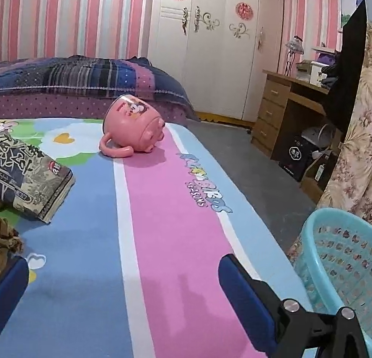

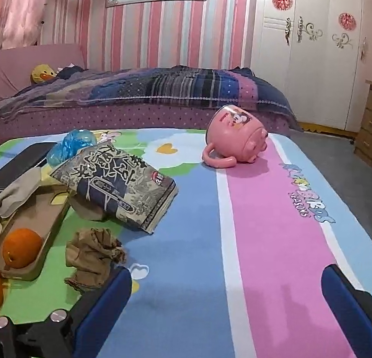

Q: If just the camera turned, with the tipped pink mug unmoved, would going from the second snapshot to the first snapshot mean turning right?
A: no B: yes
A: B: yes
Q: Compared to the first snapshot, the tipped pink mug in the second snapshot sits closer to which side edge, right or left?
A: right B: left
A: A: right
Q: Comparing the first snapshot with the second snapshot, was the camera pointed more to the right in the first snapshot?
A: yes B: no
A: A: yes
